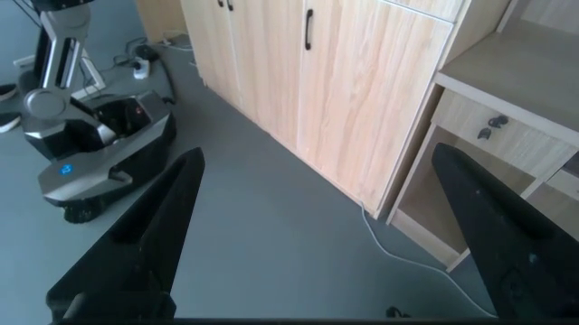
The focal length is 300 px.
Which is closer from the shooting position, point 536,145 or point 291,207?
point 536,145

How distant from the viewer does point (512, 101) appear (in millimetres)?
546

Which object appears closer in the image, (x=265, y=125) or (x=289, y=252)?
(x=289, y=252)

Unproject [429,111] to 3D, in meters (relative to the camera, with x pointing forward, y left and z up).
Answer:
(0.688, -0.326, 0.130)

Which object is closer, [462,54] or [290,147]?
[462,54]

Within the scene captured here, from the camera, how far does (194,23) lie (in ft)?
3.874

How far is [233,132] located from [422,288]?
2.886ft

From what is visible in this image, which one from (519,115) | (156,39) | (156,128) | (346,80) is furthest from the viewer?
(156,39)

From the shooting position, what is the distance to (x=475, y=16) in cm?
57.2

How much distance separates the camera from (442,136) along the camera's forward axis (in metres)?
0.755

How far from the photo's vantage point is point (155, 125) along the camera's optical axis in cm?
103.0

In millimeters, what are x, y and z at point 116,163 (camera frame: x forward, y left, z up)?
(942, 542, 12)

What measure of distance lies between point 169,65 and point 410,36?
1280 mm

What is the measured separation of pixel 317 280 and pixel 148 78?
3.970 ft

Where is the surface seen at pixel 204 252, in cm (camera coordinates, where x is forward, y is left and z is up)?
(93.2, 26.2, -26.5)

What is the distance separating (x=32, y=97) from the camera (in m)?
0.804

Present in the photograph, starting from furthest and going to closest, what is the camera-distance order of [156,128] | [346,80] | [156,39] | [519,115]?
[156,39], [156,128], [346,80], [519,115]

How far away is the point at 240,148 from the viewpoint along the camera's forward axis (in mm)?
1189

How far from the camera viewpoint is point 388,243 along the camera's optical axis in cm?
95.8

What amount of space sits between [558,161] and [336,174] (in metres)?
0.571

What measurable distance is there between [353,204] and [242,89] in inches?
23.79

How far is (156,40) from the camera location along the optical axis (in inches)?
63.14

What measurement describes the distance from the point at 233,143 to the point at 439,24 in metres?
0.837
